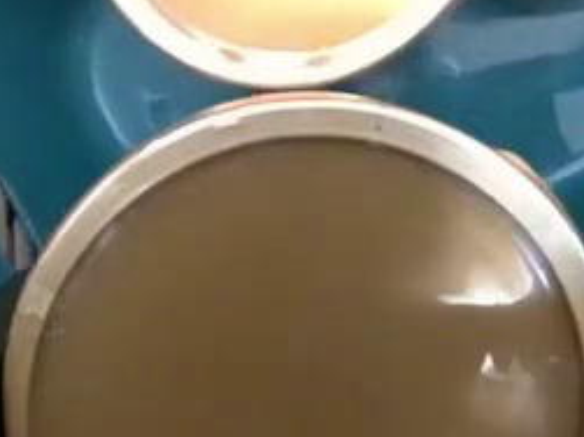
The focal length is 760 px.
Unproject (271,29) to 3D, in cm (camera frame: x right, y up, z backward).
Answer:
(-0.3, 2.7, -10.5)

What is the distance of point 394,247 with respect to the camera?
0.078 metres

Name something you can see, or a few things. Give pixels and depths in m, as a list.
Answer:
- round tan-topped jar [319,335]: 0.079 m

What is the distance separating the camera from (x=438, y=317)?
78 mm

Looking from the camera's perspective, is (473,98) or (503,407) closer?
(503,407)

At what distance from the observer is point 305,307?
3.10 inches

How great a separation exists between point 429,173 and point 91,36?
16.5 cm

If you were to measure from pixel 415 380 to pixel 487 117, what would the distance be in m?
0.147

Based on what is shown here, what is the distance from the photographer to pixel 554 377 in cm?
7.7

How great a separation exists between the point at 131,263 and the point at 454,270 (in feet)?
0.107

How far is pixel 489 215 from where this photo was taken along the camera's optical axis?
3.03 inches

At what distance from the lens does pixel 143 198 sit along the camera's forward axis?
0.254 ft

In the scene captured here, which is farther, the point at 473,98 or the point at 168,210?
the point at 473,98

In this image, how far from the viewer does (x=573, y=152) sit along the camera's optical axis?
212mm

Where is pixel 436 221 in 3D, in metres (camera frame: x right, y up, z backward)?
(0.014, 0.000, -0.077)

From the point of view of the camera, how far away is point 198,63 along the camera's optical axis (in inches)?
4.16

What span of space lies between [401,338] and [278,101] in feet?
0.088
